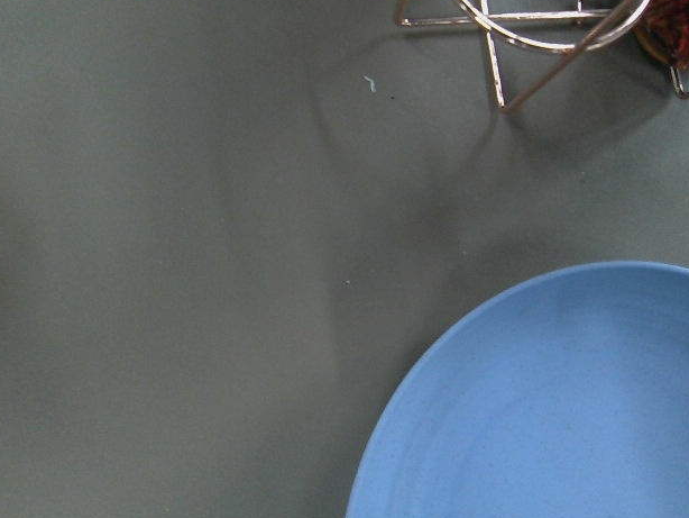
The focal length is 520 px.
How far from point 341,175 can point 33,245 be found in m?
0.129

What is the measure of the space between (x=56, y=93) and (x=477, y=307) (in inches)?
7.76

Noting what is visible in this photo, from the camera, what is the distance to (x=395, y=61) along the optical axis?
0.234m

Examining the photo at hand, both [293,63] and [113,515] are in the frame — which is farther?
[293,63]

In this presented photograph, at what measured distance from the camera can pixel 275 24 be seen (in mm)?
230

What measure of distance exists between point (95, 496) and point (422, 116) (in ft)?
0.679

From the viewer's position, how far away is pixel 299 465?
8.37 inches

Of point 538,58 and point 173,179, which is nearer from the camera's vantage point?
point 173,179

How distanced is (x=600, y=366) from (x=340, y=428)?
0.117 metres

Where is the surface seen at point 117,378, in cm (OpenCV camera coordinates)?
(-9.1, 4.8, 20.9)

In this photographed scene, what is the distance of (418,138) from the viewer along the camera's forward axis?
0.232 m

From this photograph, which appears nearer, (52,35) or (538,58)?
(52,35)

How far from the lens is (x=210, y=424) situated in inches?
8.29

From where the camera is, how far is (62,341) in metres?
0.208

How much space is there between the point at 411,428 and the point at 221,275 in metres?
0.099

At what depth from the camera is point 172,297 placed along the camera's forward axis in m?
0.214

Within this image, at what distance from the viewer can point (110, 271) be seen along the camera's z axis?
0.213 m

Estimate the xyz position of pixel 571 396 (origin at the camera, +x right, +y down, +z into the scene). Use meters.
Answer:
(0.099, 0.059, 0.224)

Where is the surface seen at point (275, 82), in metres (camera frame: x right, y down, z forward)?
(-0.030, -0.077, 0.228)

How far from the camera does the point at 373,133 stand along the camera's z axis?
9.05 inches
